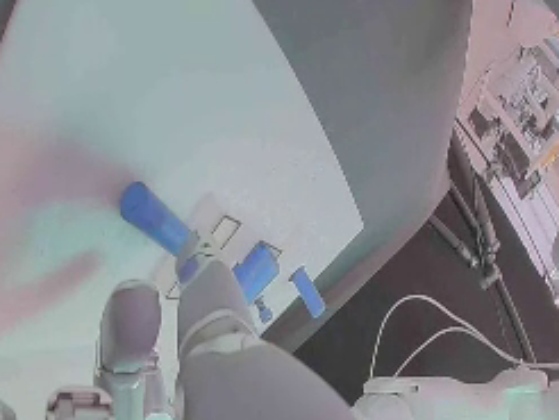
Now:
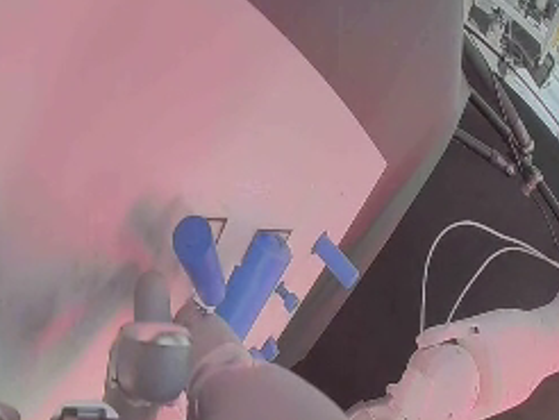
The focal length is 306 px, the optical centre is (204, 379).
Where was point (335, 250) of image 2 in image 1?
[310, 285]
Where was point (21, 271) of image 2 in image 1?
[97, 200]
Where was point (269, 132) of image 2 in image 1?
[283, 170]
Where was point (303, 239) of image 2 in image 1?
[285, 264]
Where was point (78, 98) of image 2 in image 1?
[179, 97]
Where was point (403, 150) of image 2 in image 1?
[380, 218]
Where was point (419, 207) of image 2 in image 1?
[386, 273]
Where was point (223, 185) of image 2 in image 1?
[242, 197]
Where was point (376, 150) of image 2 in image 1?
[356, 209]
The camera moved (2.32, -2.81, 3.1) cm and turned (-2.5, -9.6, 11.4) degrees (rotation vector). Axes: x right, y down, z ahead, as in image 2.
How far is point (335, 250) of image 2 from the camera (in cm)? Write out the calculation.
Same point in image 1: (310, 285)
Lens distortion: too large to triangulate
Estimated depth ≈ 23.4 cm
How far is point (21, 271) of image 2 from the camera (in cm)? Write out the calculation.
Same point in image 1: (97, 200)
Lens distortion: too large to triangulate
Estimated depth ≈ 8.7 cm
